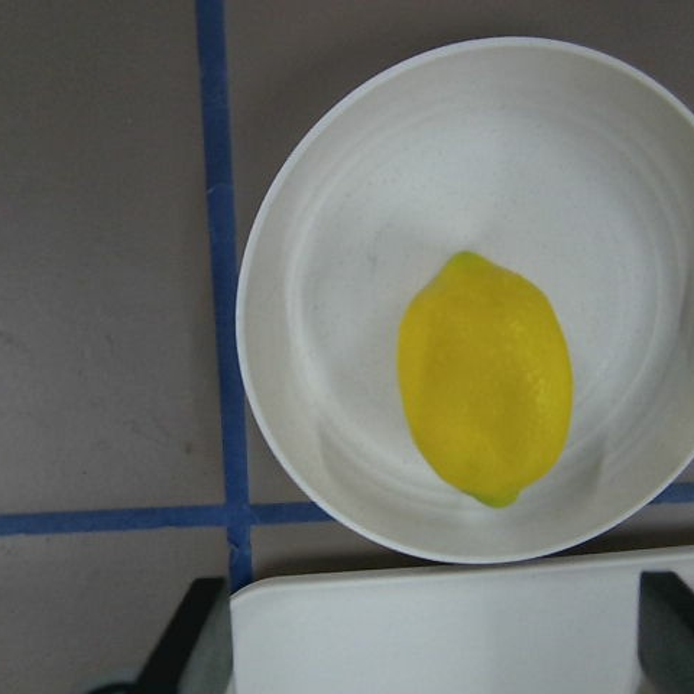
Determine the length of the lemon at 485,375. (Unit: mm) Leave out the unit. 91
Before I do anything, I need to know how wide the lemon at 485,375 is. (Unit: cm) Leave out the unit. 6.3
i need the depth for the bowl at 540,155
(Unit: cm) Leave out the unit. 25.8
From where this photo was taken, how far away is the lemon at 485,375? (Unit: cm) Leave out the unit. 22.7
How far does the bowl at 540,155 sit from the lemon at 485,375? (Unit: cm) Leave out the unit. 9.2
